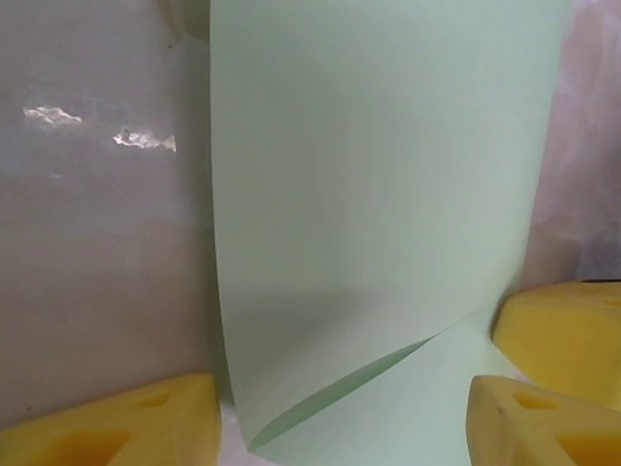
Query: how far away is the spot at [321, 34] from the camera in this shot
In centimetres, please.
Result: around 9.3 centimetres
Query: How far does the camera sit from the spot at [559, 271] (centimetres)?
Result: around 16.4 centimetres
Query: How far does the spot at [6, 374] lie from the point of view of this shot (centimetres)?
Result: around 7.7 centimetres
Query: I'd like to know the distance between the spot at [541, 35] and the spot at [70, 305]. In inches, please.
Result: around 4.9 inches
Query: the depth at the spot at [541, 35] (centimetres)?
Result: around 13.0 centimetres
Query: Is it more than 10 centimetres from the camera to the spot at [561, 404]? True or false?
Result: false
